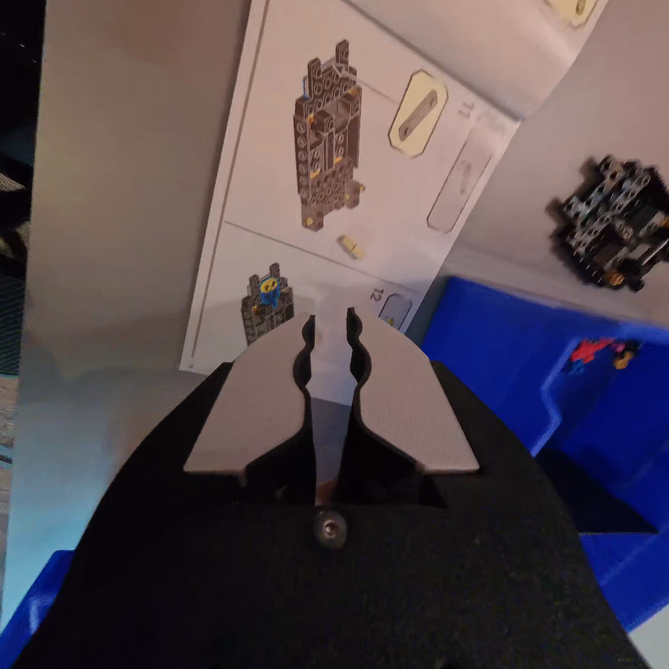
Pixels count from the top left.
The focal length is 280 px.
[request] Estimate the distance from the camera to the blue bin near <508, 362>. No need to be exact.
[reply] about 4 inches
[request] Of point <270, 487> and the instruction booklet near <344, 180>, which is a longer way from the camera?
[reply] the instruction booklet near <344, 180>
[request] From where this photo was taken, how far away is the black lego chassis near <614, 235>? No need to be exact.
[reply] about 7 inches
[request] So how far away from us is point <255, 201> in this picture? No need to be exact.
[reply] about 5 inches
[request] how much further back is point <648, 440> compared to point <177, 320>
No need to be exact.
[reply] about 2 inches
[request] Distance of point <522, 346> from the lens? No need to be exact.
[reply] about 4 inches
